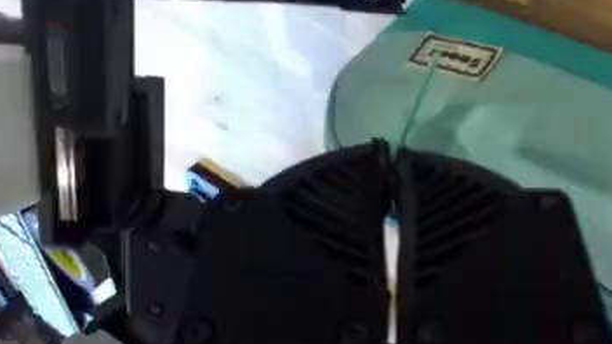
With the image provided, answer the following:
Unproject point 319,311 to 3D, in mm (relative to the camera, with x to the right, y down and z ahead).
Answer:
(3, 26, 120)

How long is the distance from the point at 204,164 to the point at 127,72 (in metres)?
0.29

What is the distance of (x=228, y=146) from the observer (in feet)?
1.63

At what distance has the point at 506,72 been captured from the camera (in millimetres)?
235

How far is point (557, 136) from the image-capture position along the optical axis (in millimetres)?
215

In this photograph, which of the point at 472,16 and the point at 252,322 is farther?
the point at 472,16

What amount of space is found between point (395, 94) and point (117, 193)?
0.376 feet

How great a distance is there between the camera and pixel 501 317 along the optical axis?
0.375ft

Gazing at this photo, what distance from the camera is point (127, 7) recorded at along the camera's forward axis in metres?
0.23

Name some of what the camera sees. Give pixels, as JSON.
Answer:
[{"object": "thin teal strand", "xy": [411, 115]}]

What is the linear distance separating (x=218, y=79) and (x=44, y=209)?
0.22 meters

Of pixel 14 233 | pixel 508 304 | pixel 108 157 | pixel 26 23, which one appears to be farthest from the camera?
pixel 14 233

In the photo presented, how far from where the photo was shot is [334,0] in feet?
0.79

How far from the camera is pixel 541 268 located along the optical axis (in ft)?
0.40

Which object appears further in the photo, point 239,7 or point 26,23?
point 239,7

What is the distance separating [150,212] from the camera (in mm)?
272

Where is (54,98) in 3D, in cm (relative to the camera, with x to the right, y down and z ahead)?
(-8.6, -2.6, 23.2)
